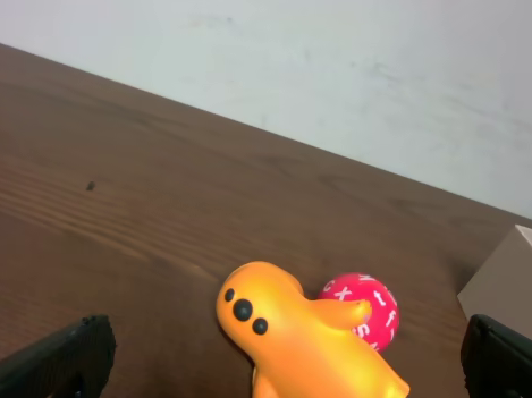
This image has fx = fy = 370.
With x growing to the right, is centre_x minus the red ball near 353,287's x greater than zero? Answer: no
Would the red ball near 353,287 be right of centre in a horizontally flipped copy of this image? Answer: no
